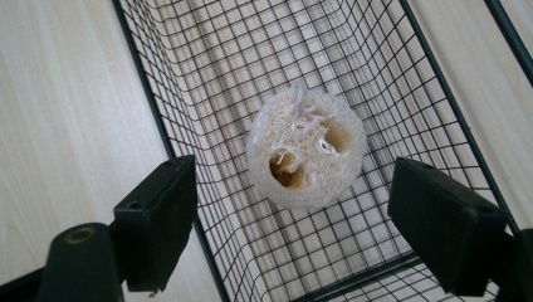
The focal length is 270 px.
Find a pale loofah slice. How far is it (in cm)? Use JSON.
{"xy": [306, 149], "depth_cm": 13.7}
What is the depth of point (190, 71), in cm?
22.7
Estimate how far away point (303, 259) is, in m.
0.209
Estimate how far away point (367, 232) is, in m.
0.209
